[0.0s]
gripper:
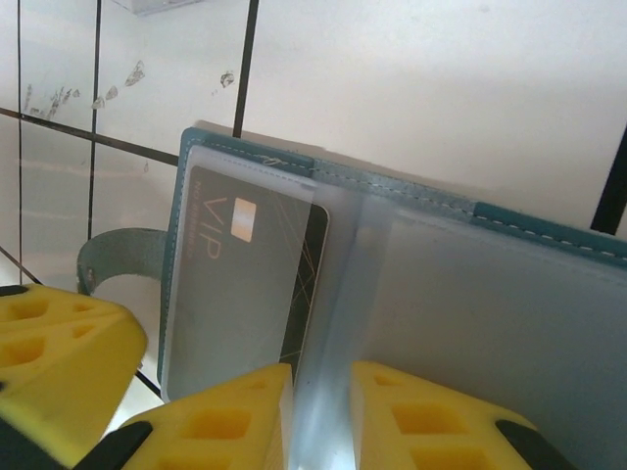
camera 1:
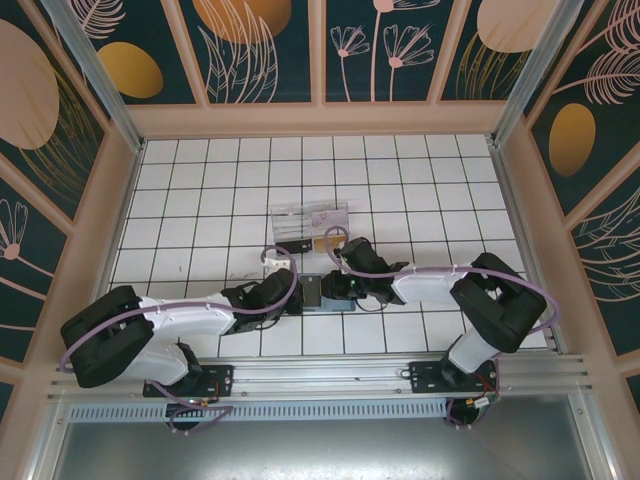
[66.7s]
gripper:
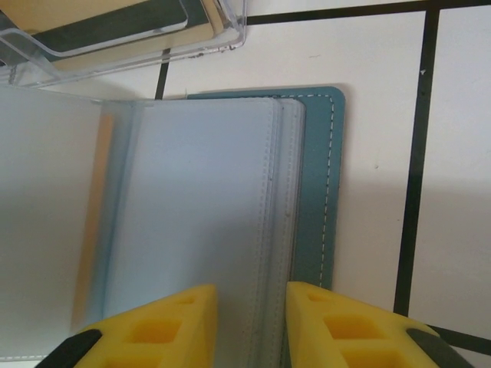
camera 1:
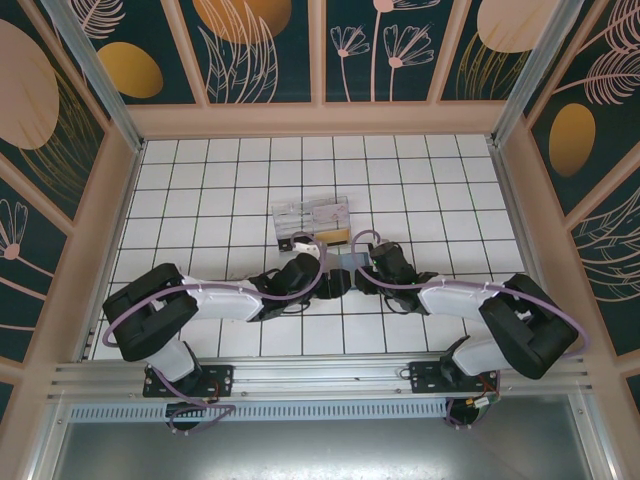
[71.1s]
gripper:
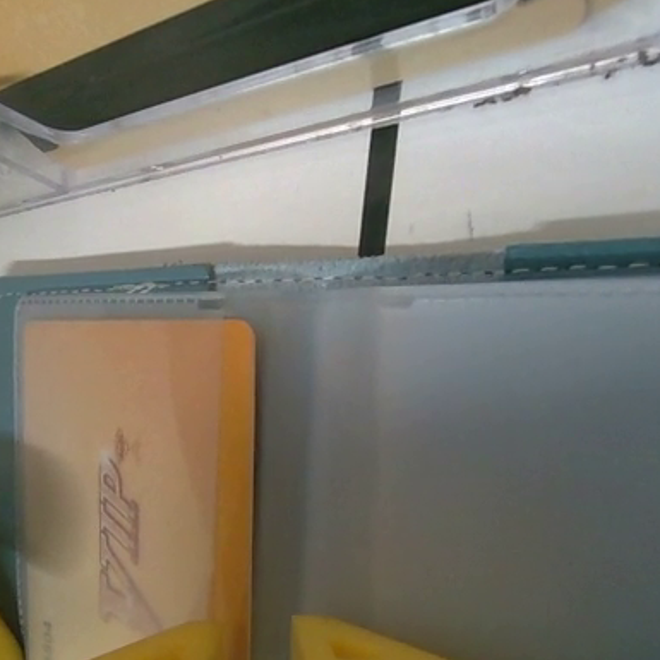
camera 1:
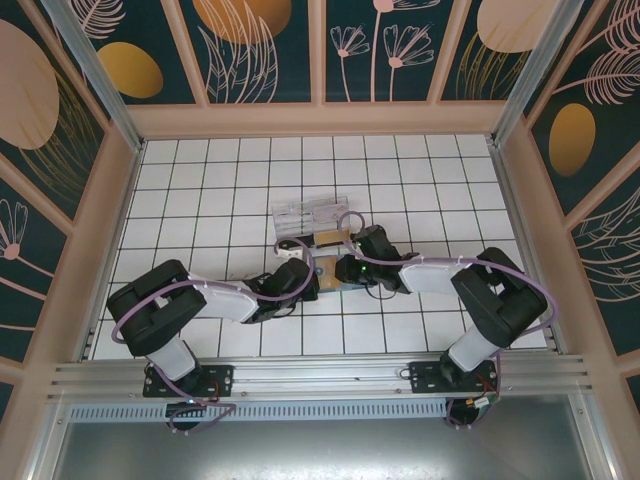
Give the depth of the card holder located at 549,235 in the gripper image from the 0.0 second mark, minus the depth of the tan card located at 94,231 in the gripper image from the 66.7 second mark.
-0.042 m.
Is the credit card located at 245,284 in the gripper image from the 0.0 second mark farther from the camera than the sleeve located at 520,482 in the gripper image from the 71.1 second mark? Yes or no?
Yes.
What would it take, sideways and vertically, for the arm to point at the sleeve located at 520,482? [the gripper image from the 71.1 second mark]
0.028 m right, then 0.032 m up.
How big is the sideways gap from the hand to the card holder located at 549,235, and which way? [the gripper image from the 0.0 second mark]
0.041 m right.
